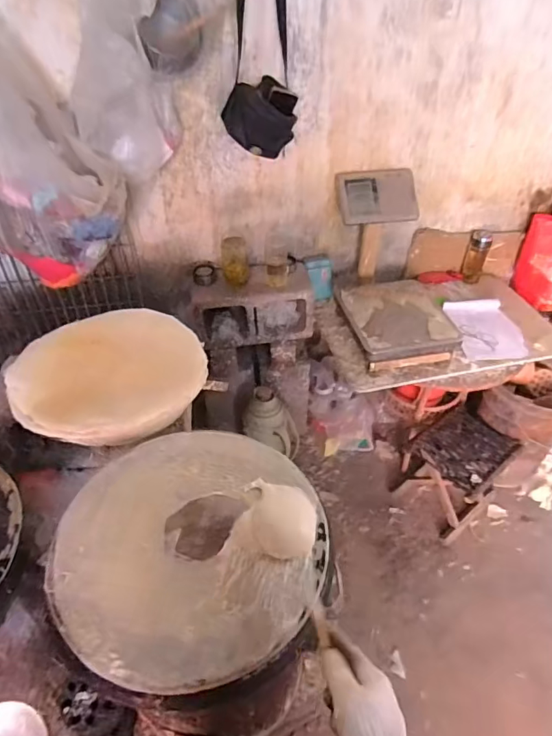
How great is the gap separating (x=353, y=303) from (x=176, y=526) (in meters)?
1.02

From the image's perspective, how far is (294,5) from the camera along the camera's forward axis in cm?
118.4

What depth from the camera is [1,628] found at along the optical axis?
2.112 feet

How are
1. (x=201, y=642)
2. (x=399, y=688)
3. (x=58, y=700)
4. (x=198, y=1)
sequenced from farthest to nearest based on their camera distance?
(x=399, y=688) → (x=198, y=1) → (x=58, y=700) → (x=201, y=642)

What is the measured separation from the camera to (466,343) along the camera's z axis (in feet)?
4.88

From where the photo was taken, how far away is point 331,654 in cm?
49.6

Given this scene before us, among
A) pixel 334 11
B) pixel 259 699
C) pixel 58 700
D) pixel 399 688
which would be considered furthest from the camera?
pixel 399 688

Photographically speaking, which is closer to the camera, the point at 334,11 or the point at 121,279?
the point at 334,11

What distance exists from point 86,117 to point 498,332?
133.5cm

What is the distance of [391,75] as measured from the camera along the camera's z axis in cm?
132.8

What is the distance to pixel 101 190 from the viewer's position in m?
1.11

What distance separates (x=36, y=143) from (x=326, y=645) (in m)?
1.20

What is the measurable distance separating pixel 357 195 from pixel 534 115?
62.0 centimetres

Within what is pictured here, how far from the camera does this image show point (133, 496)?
0.71 m

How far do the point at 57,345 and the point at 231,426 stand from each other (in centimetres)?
85.7

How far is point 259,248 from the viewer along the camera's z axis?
1.60 metres

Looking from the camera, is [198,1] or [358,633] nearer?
[198,1]

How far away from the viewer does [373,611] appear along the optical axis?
5.176 ft

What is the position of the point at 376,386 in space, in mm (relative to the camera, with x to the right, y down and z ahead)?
(295, 56, 1353)

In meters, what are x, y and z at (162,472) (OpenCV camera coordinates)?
(-0.185, 0.170, 0.749)

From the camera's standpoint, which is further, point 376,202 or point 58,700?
point 376,202

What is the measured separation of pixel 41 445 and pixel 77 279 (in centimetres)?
52.6

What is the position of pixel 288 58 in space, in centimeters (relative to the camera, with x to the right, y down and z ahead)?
(3.2, -82.9, 124.4)
